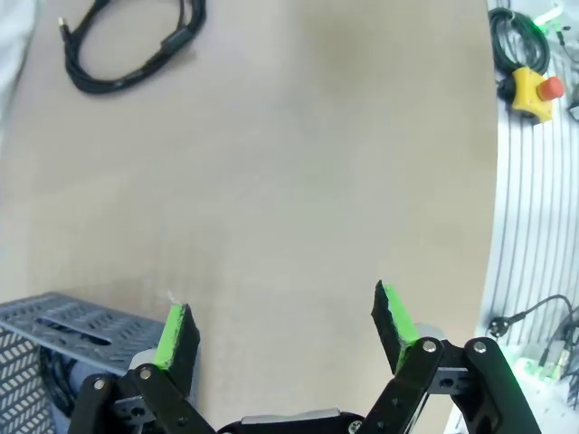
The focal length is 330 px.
Operator: Report the depth value at the yellow stop button at pixel [529, 90].
A: 410 millimetres
B: 1189 millimetres
C: 834 millimetres
D: 585 millimetres
Robot: A
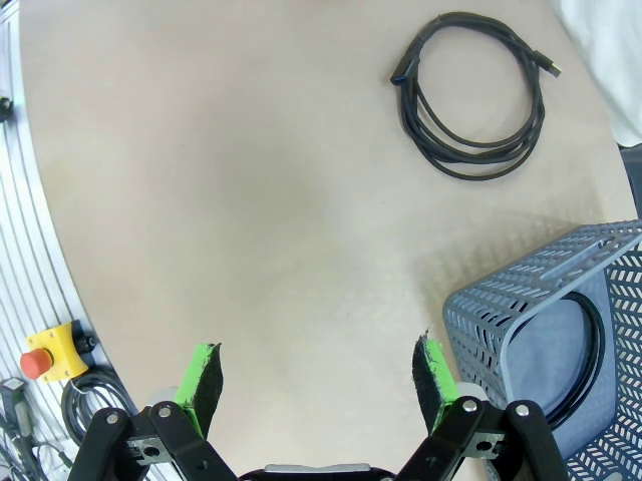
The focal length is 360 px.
Operator: Report the depth value at the yellow emergency-stop box at pixel [50, 350].
A: 383 millimetres
B: 241 millimetres
Robot: A
